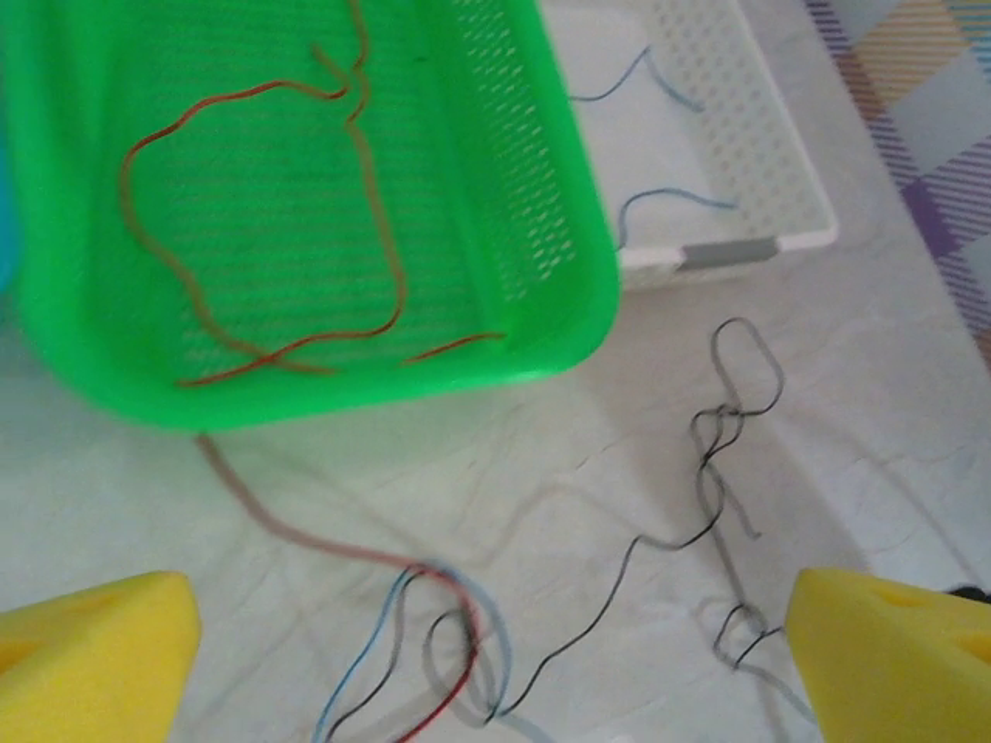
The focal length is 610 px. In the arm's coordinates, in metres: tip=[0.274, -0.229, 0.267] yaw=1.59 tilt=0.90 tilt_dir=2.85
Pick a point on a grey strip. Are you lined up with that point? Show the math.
Grey strip: at (751, 251)
Going straight down, the gripper lands at: (313, 618)
Offset right in the picture ≈ 0.235 m
Offset up in the picture ≈ 0.213 m
Picture right, in the arm's axes = (cos(yaw), sin(yaw)) = (cos(1.59), sin(1.59)) = (-0.019, 1.000)
Picture up, in the arm's axes = (-sin(yaw), cos(yaw)) = (-1.000, -0.019)
Move = offset right × picture right + offset up × picture up = 0.235 × (-0.019, 1.000) + 0.213 × (-1.000, -0.019) = (-0.217, 0.231) m
Target = tip + move = (0.274, -0.229) + (-0.217, 0.231) = (0.057, 0.002) m
Length of the move = √((-0.217)² + 0.231²) = 0.317 m
Lined up (within 0.02 m)? 0.317 ≥ 0.02, so no
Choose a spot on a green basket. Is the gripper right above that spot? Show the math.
Green basket: at (253, 192)
Going straight down, the gripper lands at: (313, 618)
Offset right in the picture ≈ -0.061 m
Offset up in the picture ≈ 0.236 m
Picture right, in the arm's axes = (cos(yaw), sin(yaw)) = (cos(1.59), sin(1.59)) = (-0.019, 1.000)
Picture up, in the arm's axes = (-sin(yaw), cos(yaw)) = (-1.000, -0.019)
Move = offset right × picture right + offset up × picture up = -0.061 × (-0.019, 1.000) + 0.236 × (-1.000, -0.019) = (-0.235, -0.065) m
Target = tip + move = (0.274, -0.229) + (-0.235, -0.065) = (0.039, -0.294) m
Length of the move = √((-0.235)² + (-0.065)²) = 0.244 m
Lined up (within 0.02 m)? 0.244 ≥ 0.02, so no
